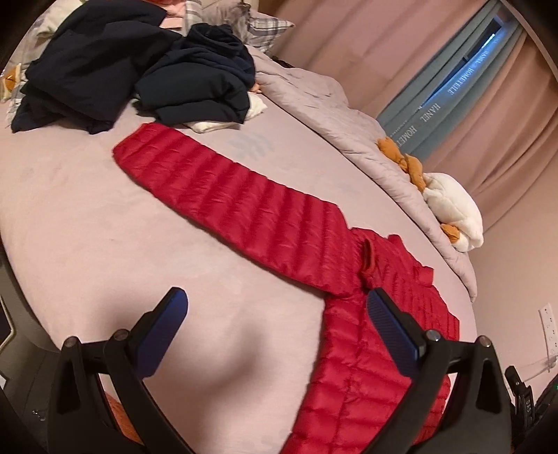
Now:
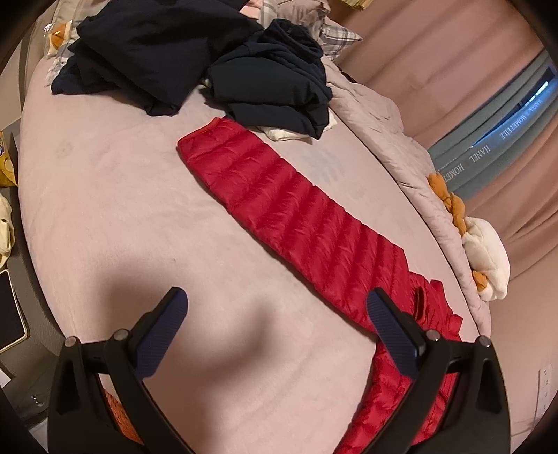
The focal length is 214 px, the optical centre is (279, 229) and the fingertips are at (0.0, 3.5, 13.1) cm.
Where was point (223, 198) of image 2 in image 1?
[148, 185]
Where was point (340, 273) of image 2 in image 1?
[262, 233]
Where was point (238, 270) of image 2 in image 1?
[164, 241]
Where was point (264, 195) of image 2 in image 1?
[183, 177]
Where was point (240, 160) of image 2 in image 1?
[163, 152]
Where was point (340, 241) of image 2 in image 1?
[262, 205]
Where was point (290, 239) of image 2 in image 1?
[207, 207]
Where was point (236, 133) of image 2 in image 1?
[159, 132]
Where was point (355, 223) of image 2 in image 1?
[278, 188]
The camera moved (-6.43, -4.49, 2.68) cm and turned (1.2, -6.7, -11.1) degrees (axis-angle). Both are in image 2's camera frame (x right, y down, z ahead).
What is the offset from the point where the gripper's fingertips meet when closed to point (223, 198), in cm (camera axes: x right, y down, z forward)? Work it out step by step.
In image 1: (148, 185)
Lens distortion: too large to triangulate
Depth ≈ 22.3 cm
Right of the camera ≈ -6.0 cm
Down from the camera ≈ -3.3 cm
From the fingertips = (right, down, depth) - fingertips = (-6.0, -3.3, 22.3) - (0.0, 3.5, 13.1) = (-6.0, -6.8, 9.2) cm
Between the fingers? no
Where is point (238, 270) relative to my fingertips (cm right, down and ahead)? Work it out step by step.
In image 1: (164, 241)
Lens distortion: too large to triangulate
Depth ≈ 20.5 cm
Right of the camera ≈ -4.0 cm
Down from the camera ≈ 4.1 cm
From the fingertips = (right, down, depth) - fingertips = (-4.0, 4.1, 20.5) - (0.0, 3.5, 13.1) = (-4.0, 0.6, 7.4) cm
Between the fingers? no
